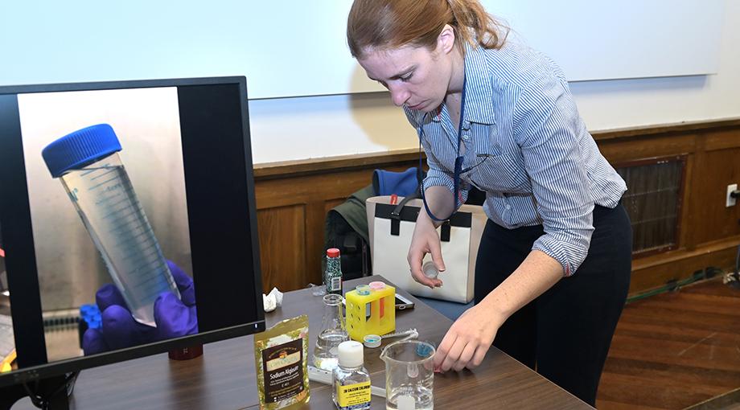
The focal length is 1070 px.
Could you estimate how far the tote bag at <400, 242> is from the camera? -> Roughly 302.5 cm from the viewpoint.
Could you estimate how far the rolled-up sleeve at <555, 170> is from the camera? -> Roughly 191.1 cm from the viewpoint.
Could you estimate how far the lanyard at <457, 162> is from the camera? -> Roughly 209.1 cm from the viewpoint.
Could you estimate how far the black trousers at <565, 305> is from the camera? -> Roughly 212.0 cm from the viewpoint.
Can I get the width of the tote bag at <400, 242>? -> My estimate is 31.8 cm.
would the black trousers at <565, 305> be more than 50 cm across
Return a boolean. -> false
